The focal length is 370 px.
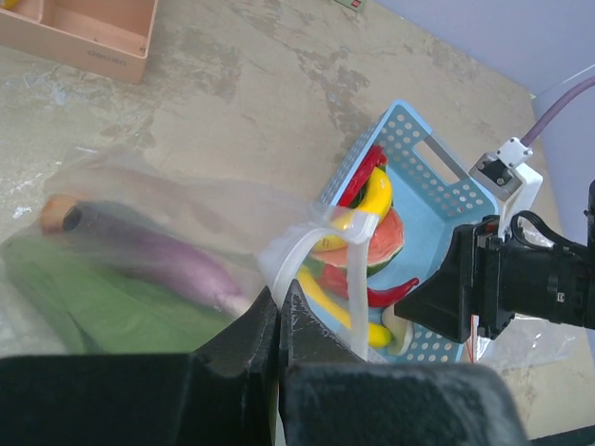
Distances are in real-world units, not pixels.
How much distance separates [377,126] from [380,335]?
0.789 ft

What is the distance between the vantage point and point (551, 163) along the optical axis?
82.6 cm

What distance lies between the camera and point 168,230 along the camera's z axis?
0.303m

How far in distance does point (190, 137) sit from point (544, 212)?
708 millimetres

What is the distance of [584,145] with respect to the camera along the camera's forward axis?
77.6 cm

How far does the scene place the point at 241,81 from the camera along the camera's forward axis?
17.45 inches

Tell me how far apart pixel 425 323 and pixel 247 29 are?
0.408 m

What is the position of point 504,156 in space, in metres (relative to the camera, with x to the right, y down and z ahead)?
(0.162, -0.052, 0.286)

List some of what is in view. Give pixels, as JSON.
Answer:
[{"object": "clear zip-top bag", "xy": [184, 212]}]

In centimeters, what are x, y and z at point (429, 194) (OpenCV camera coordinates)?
(19.0, -4.1, 52.7)

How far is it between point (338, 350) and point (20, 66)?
39.0cm

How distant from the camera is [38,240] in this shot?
0.951ft

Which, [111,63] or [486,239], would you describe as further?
[111,63]

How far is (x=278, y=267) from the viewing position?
13.2cm

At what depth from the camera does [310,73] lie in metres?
0.506

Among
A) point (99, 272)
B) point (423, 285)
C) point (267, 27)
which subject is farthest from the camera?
point (267, 27)

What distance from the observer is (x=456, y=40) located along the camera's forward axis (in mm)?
725

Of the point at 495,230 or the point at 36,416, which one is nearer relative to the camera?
the point at 36,416
